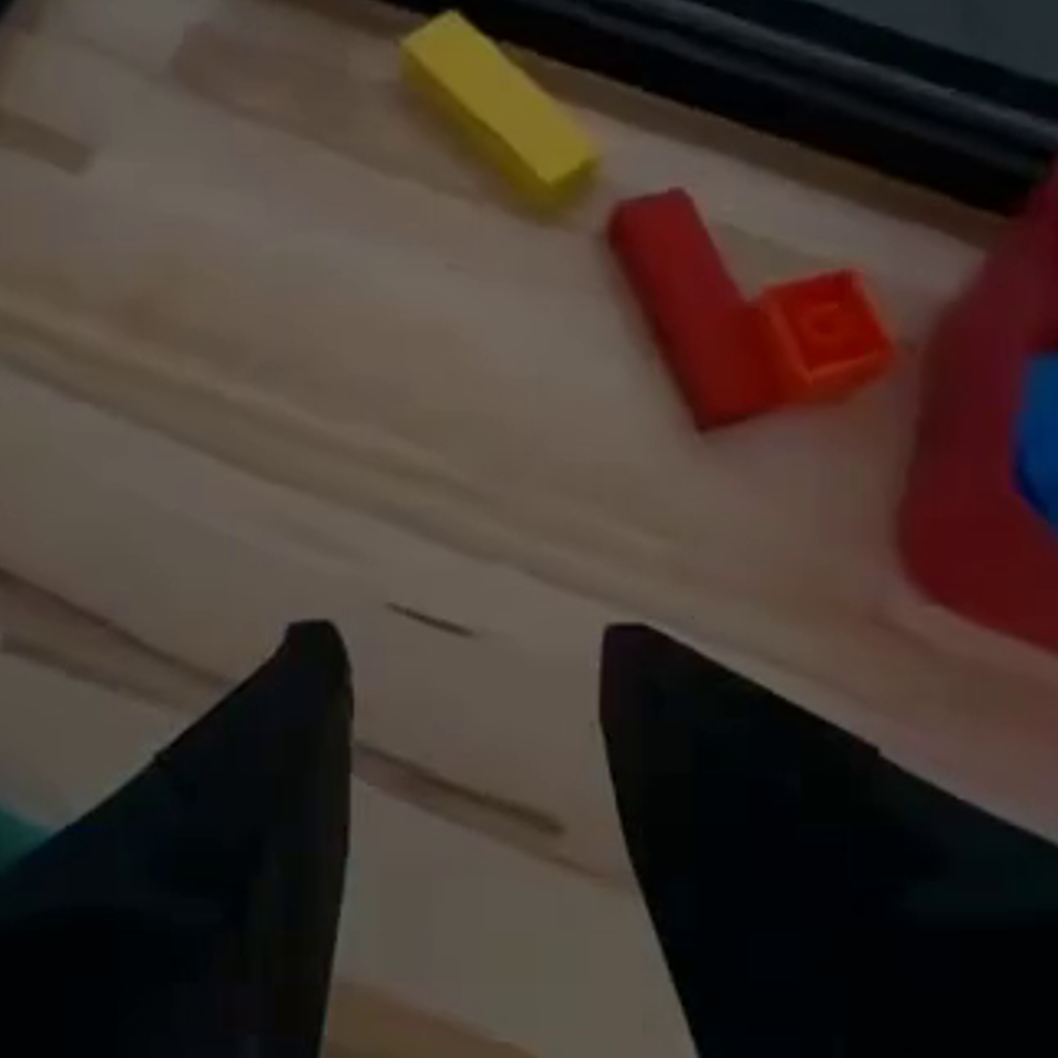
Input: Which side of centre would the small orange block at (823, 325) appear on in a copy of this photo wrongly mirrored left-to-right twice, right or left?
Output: right
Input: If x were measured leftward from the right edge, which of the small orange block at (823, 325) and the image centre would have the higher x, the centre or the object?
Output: the centre
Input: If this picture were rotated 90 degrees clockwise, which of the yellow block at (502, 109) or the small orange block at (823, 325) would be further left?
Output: the small orange block
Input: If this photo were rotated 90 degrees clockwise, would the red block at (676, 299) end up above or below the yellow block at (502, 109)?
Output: below
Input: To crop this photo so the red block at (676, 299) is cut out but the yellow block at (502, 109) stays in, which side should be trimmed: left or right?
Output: right
